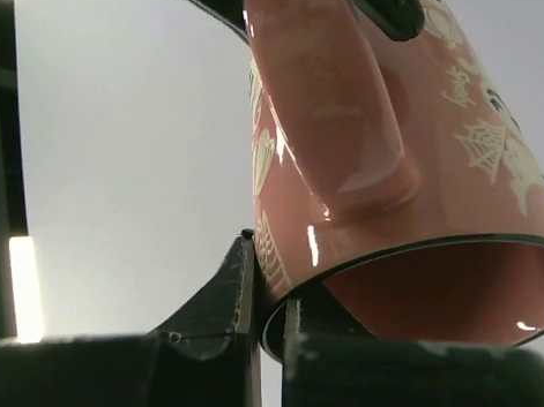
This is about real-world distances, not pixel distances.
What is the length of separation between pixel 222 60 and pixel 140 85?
0.167 m

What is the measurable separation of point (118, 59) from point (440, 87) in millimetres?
803

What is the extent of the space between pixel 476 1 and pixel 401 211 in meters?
0.615

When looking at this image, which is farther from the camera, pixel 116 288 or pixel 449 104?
pixel 116 288

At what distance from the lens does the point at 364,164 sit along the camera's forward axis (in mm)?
92

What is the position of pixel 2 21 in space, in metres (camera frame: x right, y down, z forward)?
(-1.025, -0.696, 1.762)

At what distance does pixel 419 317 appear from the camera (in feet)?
0.512

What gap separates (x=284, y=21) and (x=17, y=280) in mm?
1844

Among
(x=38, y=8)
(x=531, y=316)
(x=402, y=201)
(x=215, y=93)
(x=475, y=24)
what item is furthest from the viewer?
(x=38, y=8)

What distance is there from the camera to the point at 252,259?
0.121 m

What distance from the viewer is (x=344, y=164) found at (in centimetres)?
9.2

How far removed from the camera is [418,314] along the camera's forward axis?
6.15 inches

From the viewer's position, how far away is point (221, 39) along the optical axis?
0.725 meters

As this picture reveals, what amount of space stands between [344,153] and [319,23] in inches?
1.07

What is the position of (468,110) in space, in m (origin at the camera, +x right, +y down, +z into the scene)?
(0.050, -0.024, 0.113)

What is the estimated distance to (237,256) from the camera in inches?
4.82

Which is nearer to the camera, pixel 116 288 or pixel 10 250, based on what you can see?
pixel 116 288

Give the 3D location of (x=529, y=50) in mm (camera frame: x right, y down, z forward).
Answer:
(331, -198, 562)

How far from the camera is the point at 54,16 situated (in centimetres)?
88.6

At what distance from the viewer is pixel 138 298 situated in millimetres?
803

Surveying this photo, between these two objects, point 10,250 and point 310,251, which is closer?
point 310,251

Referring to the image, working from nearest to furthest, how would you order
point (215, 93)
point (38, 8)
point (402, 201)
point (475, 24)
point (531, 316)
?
point (402, 201)
point (531, 316)
point (475, 24)
point (215, 93)
point (38, 8)

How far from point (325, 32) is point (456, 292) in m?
0.105
